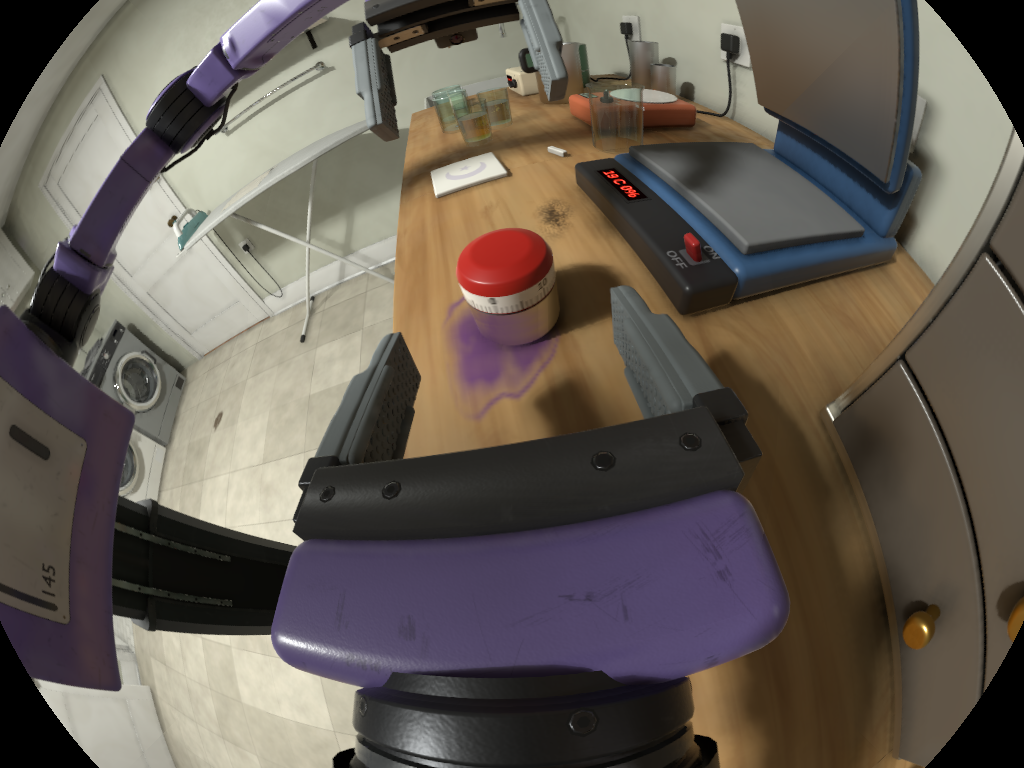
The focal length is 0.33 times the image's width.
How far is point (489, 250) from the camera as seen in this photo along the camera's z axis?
0.640 ft

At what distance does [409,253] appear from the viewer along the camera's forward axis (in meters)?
0.320

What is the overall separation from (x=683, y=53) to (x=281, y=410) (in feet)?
6.794

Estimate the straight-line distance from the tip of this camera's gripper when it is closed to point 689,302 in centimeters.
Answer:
13.5

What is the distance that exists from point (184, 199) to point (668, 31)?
2266 mm

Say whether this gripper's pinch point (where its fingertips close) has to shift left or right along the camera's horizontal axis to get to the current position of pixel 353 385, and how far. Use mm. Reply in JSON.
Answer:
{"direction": "left", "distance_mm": 59}

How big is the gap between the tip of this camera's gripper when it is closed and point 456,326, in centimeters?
11.1

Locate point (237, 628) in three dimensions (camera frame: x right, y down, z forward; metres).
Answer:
(-0.527, 0.469, 0.376)

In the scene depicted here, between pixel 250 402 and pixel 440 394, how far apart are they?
197.1 centimetres

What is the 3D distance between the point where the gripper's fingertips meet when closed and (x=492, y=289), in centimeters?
4.7

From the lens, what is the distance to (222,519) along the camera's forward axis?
3.932 ft

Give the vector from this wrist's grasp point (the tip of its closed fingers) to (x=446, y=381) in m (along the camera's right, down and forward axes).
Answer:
(-0.043, 0.021, 0.077)

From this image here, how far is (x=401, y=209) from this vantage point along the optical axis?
1.251ft

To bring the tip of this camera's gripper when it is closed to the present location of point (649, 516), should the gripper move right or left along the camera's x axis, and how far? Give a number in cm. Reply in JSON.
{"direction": "right", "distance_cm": 2.4}

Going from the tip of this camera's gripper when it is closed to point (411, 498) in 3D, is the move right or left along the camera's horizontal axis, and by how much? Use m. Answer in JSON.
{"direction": "left", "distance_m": 0.019}

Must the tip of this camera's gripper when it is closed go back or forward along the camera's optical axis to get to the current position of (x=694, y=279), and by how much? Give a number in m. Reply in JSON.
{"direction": "forward", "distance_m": 0.045}

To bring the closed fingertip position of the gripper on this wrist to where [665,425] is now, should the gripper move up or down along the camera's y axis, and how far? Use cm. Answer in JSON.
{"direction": "down", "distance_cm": 3.1}

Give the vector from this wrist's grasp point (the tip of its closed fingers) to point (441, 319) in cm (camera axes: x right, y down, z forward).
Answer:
(-5.4, -2.8, 10.8)

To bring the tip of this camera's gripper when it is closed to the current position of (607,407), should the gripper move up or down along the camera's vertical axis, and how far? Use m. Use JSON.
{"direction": "down", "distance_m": 0.036}

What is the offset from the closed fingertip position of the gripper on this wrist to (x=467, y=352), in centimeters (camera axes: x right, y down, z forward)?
(-3.0, 0.0, 8.5)
